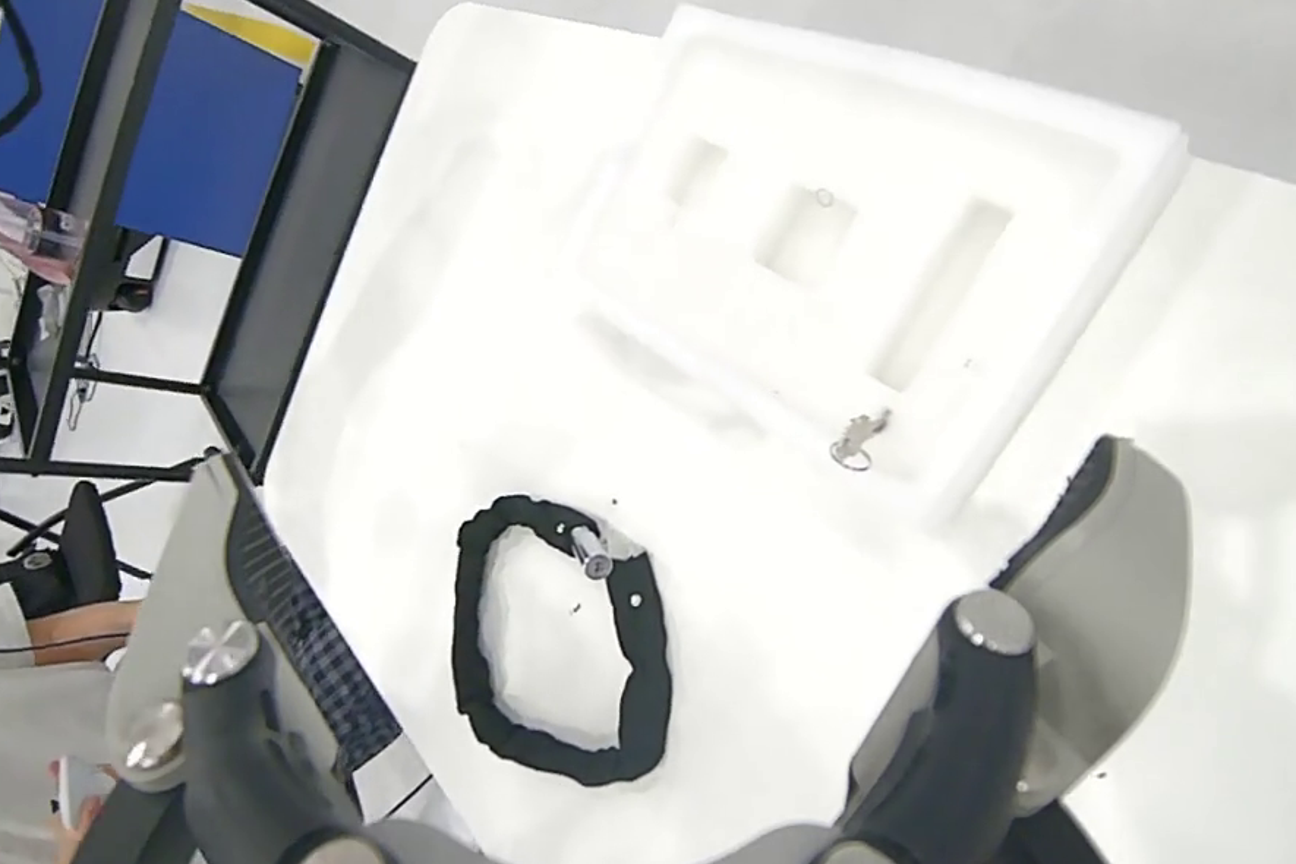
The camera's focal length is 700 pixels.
From the image, the width of the matte white foam tray at x=839, y=230 is estimated at 0.207 m.
